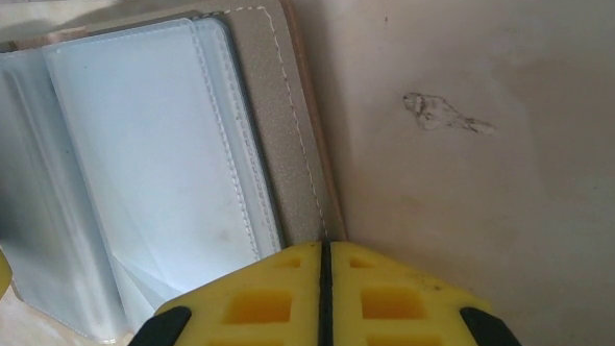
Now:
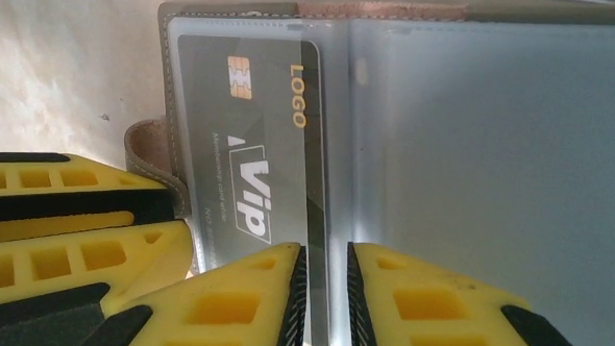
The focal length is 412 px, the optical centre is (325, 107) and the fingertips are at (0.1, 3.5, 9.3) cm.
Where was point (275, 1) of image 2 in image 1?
[6, 40]
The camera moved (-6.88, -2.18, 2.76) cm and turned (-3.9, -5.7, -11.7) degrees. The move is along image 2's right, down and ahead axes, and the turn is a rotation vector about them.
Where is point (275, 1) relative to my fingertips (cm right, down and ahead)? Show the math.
Match in image 1: (6, 40)
Lens distortion: small
Corrected for the turn = (6, 40) rotated by (3.9, 5.7, 11.7) degrees = (83, -40)
Parallax in x = 83 - 275 = -192 px
Pixels from centre = 83 - 325 = -242 px
Depth = (focal length × move right - pixels from centre × move ahead) / parallax = (412 × (-6.88) - (-242) × 2.76) / (-192) = (-2834.56 - (-667.92)) / (-192) = -2166.64 / (-192) = 11.3 cm
Right of the camera = (x - centre x) × depth / focal length = (275 - 325) × 11.3 / 412 = -1.4 cm
Down from the camera = (y - centre y) × depth / focal length = (1 - 107) × 11.3 / 412 = -2.9 cm
Offset = (right, down, depth) - fingertips = (-1.4, -2.9, 11.3) - (0.1, 3.5, 9.3) = (-1.5, -6.4, 2.0) cm
Between the fingers? no
